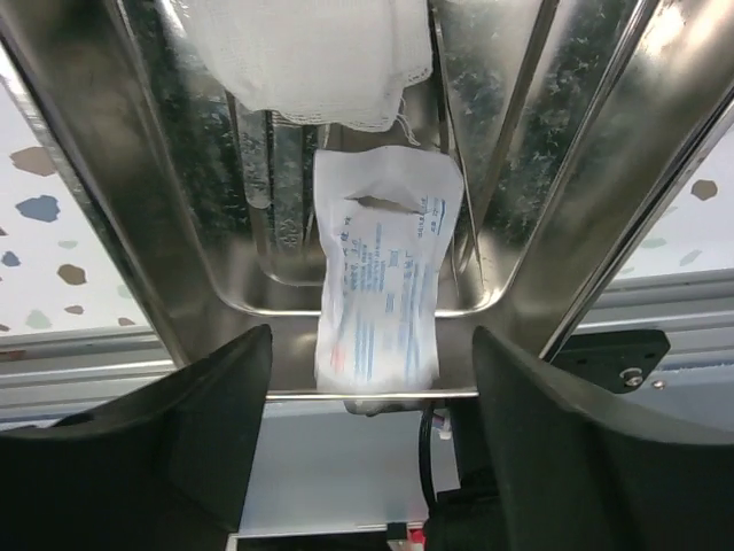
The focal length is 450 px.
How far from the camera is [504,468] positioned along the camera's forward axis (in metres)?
0.12

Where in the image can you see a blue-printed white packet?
(379, 288)

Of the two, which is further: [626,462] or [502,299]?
[502,299]

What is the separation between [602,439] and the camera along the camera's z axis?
67 mm

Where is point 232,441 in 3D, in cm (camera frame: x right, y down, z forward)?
(-3.5, 3.9, 10.9)

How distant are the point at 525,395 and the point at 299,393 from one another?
13.8 cm

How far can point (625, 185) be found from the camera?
139mm

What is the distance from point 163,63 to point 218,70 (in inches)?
1.15

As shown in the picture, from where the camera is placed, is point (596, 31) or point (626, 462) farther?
point (596, 31)

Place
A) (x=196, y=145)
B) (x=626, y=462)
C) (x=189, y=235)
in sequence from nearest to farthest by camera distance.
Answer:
1. (x=626, y=462)
2. (x=196, y=145)
3. (x=189, y=235)

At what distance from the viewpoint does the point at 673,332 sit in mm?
265

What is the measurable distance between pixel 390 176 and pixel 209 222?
3.22 inches

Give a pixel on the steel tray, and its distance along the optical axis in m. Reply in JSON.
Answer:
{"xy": [150, 219], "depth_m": 0.147}

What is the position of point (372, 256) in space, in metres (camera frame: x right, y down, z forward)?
(-0.001, -0.010, 0.167)

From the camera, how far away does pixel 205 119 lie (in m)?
0.15

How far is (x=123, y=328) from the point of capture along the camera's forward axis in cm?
24.6

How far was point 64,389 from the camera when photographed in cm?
29.7

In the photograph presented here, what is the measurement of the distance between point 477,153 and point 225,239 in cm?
10.8

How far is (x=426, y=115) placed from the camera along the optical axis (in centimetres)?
14.8
